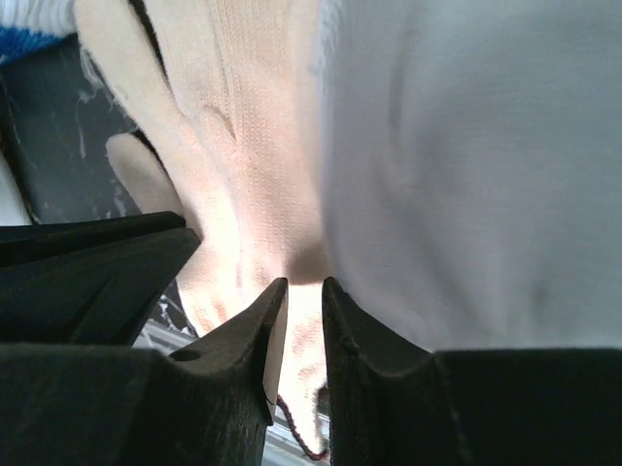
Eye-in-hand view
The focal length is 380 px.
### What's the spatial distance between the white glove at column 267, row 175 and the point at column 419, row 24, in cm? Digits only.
6.8

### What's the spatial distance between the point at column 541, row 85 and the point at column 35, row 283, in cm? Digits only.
16.5

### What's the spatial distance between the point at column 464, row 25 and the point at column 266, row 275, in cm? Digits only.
11.1

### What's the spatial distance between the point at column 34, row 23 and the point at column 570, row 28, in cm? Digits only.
18.0

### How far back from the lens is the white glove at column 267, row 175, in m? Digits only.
0.136

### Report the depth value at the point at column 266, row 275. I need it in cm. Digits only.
15.9

